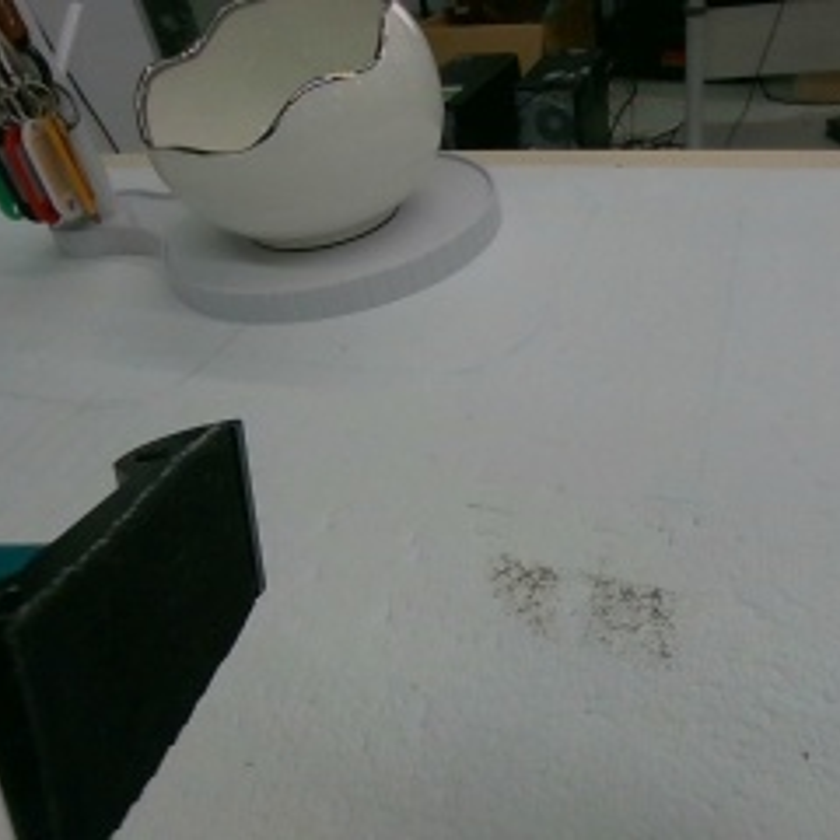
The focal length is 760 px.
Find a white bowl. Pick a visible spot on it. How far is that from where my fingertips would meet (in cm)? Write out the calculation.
Where the fingertips would meet: pixel (591, 463), depth ~ 11.2 cm
White bowl: pixel (292, 113), depth ~ 28.9 cm
Forward = object depth - fingertip depth = 28.9 - 11.2 = 17.7 cm
Right of the fingertips ~ -10.0 cm
Down from the fingertips ~ -12.3 cm
Total distance = sqrt(forward**2 + right**2 + down**2) = sqrt(17.7**2 + (-10.0)**2 + (-12.3)**2) = 23.8 cm
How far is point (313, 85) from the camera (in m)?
0.289
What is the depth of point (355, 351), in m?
0.305
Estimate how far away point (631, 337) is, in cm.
29.1
